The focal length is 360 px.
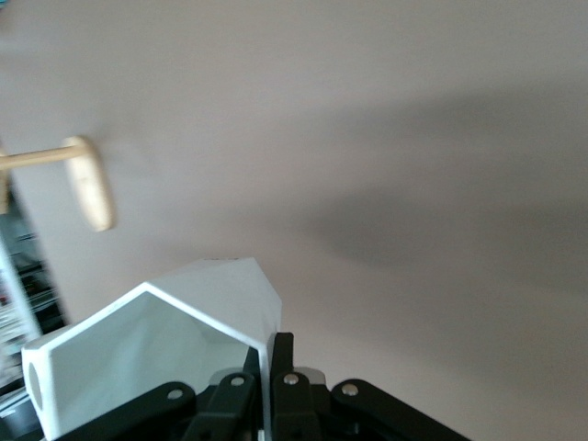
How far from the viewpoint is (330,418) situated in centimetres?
10.7

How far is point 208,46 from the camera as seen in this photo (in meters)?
0.429

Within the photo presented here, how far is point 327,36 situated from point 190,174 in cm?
31.1

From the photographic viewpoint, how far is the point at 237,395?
0.109 metres

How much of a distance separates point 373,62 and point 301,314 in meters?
0.310

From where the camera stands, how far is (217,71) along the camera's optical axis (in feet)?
1.417

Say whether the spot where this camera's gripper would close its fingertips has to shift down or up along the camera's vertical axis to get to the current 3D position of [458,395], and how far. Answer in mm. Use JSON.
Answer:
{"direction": "down", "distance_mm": 112}

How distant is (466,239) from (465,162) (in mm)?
65

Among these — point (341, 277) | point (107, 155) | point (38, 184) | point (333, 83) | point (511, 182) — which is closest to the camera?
point (511, 182)

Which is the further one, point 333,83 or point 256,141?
point 256,141

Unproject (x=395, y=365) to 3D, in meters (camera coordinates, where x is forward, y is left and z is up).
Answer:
(0.389, -0.109, -0.158)

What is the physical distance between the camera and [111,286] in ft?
3.190

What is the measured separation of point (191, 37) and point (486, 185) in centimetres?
38.4

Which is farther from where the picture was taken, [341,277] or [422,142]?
[341,277]

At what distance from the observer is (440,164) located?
0.944 feet

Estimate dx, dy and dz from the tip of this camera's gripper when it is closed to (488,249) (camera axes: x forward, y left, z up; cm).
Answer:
(11.9, -16.4, 3.8)

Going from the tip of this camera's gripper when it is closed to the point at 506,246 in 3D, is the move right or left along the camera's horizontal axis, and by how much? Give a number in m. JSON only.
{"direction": "right", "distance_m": 0.174}

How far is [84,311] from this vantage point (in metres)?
1.262

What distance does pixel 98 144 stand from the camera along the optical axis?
72.5cm

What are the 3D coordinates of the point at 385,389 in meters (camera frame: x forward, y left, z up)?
(0.415, -0.104, -0.196)

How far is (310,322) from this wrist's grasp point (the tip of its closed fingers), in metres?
0.306

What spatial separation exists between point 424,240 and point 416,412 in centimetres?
23.9

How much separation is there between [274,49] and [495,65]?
8.36 inches

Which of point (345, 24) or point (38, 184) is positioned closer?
point (345, 24)

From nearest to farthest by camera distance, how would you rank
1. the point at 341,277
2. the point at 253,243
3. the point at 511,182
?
the point at 511,182, the point at 341,277, the point at 253,243

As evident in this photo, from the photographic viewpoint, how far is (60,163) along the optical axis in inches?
36.74

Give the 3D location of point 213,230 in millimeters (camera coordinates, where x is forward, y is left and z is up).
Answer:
(548, 127, -13)
